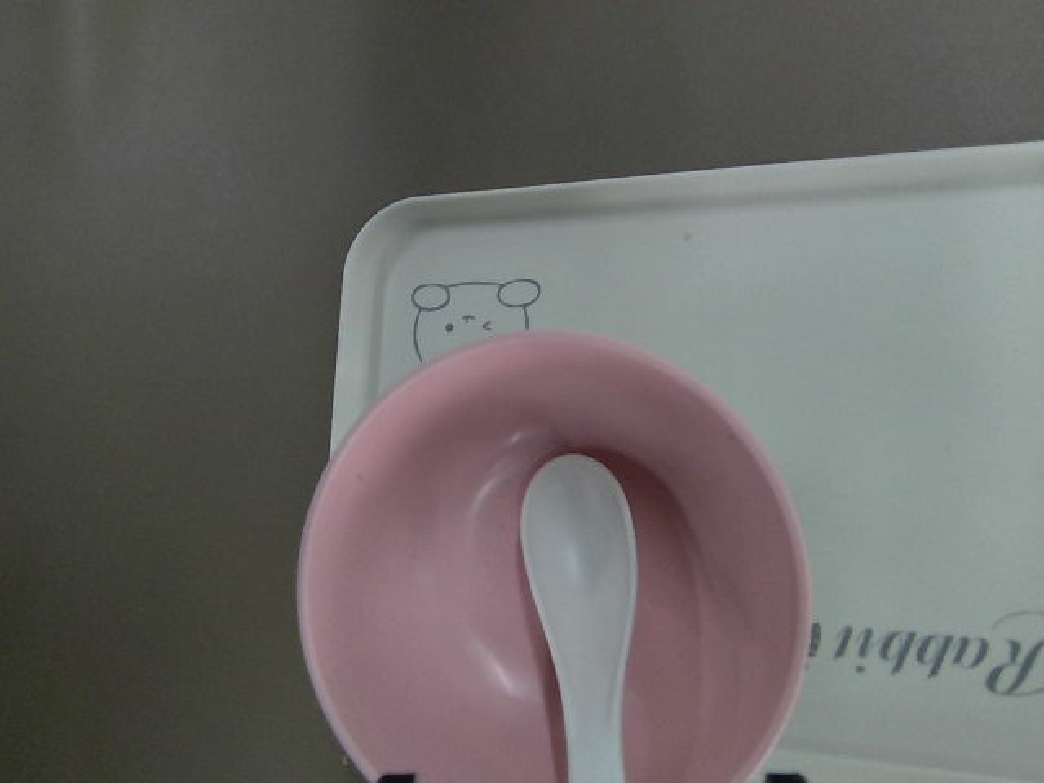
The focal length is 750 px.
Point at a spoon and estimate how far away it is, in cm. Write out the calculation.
Pixel: (578, 529)
Edges: (542, 623), (633, 614)
Size in the image = √((633 - 542)² + (623 - 614)²) = 91 px
Physical size ≈ 3.1 cm
Depth = focal length · physical size / size in the image = 750 · 3.1 / 91 = 25.5 cm
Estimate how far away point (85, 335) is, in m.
0.399
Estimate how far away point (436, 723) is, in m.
0.230
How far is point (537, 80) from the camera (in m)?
0.335
